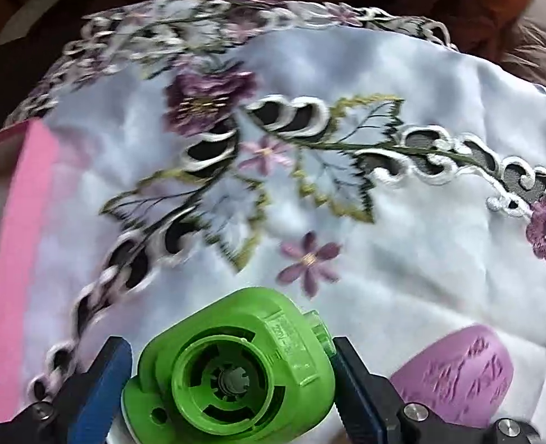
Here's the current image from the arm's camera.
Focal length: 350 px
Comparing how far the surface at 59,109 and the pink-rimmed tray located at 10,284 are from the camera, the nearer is the pink-rimmed tray located at 10,284.
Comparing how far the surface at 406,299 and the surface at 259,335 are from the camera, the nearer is the surface at 259,335.
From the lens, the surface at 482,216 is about 16 cm away.
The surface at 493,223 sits 15 cm from the camera.
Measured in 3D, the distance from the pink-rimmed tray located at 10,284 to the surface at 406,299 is 19 cm.
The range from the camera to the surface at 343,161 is 17 cm.
